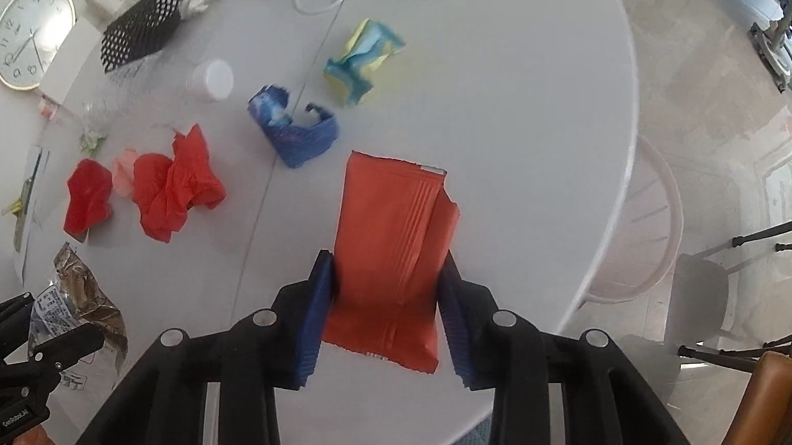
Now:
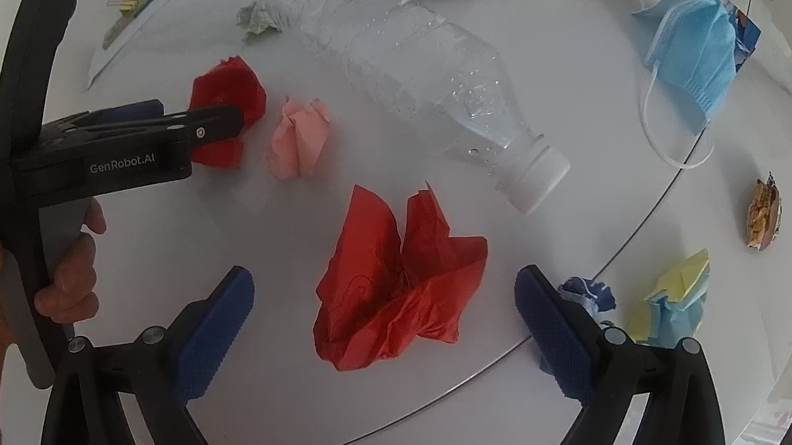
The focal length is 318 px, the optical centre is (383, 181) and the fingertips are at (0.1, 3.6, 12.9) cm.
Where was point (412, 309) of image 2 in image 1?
[173, 176]
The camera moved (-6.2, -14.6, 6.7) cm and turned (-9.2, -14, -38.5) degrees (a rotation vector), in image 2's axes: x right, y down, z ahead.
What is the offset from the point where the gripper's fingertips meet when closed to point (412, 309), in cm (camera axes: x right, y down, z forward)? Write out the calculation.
Match in image 1: (173, 176)
Lens distortion: too large to triangulate
Depth by eye ~ 11.6 cm
Right of the camera ~ 1.1 cm
Down from the camera ~ 5.0 cm
Offset = (right, down, depth) - fingertips = (1.1, 5.0, 11.6) - (0.1, 3.6, 12.9) = (1.0, 1.4, -1.3) cm
Between the fingers? yes
